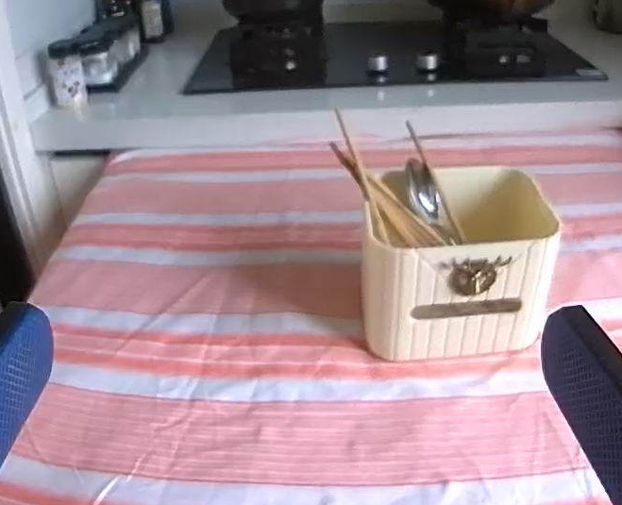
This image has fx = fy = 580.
Tell me how far into the scene the point at column 68, row 277 sits, measured from the camera. (in inches)
24.0
Find the depth of the point at column 505, row 290. (in inches)
18.2
Say how far the point at column 279, row 280 is from the point at column 68, row 277. (in inches)
9.3
Tell me whether the point at column 423, row 40 is closer to the camera than the point at column 413, row 126. Reply YES or NO.
NO
From the camera, how far is the point at column 58, row 325 (inches)?
21.6
Given 13 inches, is the point at column 279, row 280 nearer the camera than that? Reply YES or NO.
NO
